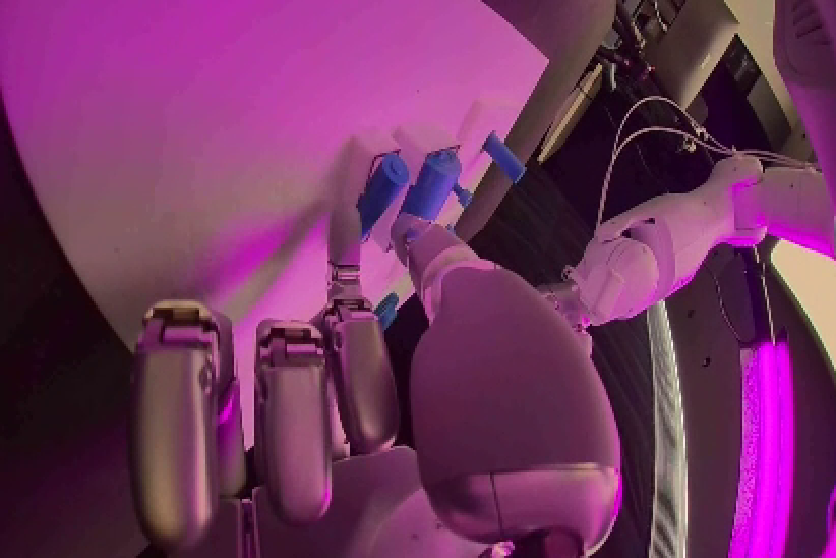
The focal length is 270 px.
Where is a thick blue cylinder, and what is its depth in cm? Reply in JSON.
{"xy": [389, 176], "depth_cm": 10.9}
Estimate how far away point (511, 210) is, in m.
1.568
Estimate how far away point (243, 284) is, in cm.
11.5
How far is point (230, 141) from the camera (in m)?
0.069
